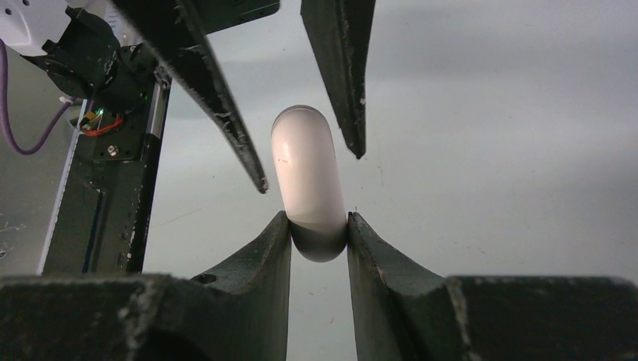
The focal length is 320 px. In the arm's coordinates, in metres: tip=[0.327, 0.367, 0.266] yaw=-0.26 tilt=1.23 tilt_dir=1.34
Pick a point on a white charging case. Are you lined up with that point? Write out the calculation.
White charging case: pixel (308, 181)
Going straight down, the gripper lands at: (320, 219)
Error right in the image: about -0.001 m
Error up in the image: about 0.006 m
Image right, in the arm's axes = (cos(yaw), sin(yaw)) = (cos(-0.26), sin(-0.26)) = (0.966, -0.257)
Image up, in the arm's axes = (-sin(yaw), cos(yaw)) = (0.257, 0.966)
Move = error right * image right + error up * image up = -0.001 * (0.966, -0.257) + 0.006 * (0.257, 0.966) = (0.001, 0.006) m
Goal = tip + move = (0.327, 0.367) + (0.001, 0.006) = (0.328, 0.373) m
Distance to move = sqrt(0.001^2 + 0.006^2) = 0.006 m
Lined up (within 0.02 m)? 0.006 < 0.02, so yes
